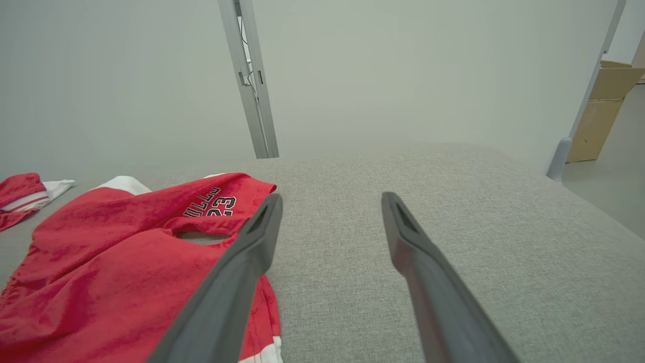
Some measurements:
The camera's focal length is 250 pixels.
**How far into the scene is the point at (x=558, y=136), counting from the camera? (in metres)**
It's roughly 0.797 meters from the lens.

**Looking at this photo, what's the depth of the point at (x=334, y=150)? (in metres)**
The point at (x=334, y=150) sits about 0.802 meters away.

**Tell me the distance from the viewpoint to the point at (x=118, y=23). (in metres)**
Its depth is about 0.616 meters.

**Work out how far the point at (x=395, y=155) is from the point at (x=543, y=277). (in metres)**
Best guess: 0.282 meters.

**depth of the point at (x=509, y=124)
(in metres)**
Somewhere near 0.776 meters.

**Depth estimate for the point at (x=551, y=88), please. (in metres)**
Roughly 0.723 meters.

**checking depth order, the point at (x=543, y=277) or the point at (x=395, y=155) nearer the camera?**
The point at (x=543, y=277) is the nearer one.

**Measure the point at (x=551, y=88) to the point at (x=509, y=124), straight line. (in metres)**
Roughly 0.150 meters in a straight line.

